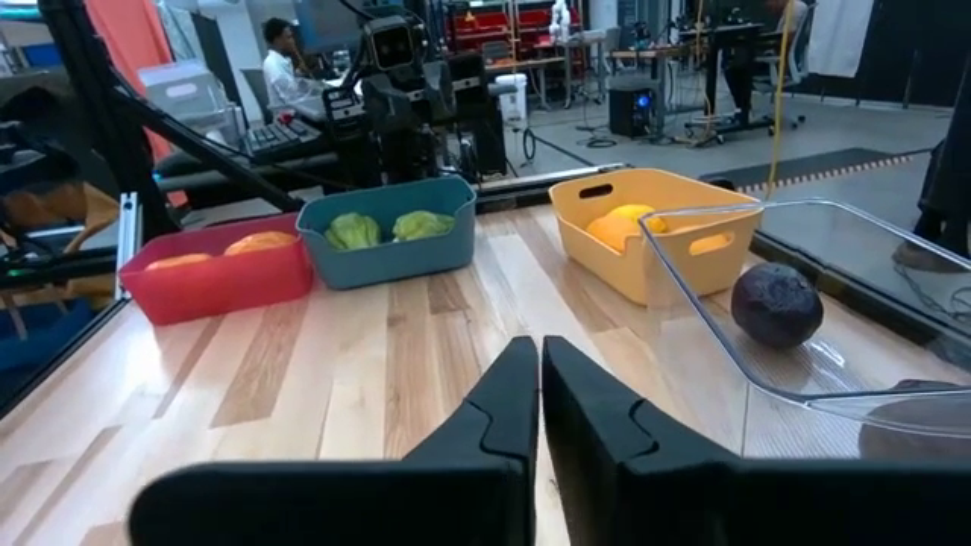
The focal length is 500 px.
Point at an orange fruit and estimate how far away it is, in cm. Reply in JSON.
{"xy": [612, 228], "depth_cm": 50.9}
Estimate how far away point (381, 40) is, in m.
0.533
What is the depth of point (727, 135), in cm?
469.5
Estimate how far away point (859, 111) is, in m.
5.076
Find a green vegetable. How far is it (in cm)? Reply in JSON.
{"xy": [352, 234], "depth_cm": 58.8}
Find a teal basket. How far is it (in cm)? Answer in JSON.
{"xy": [410, 258], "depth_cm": 55.8}
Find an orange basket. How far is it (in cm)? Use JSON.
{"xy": [706, 240], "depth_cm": 43.3}
